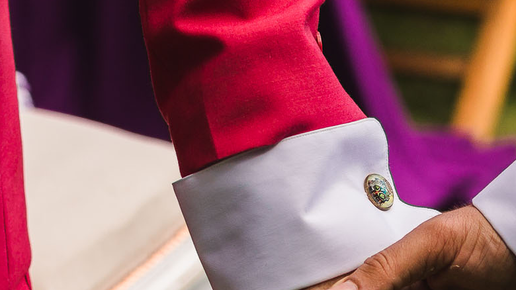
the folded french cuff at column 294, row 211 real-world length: 105 millimeters
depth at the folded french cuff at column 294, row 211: 1028 millimeters
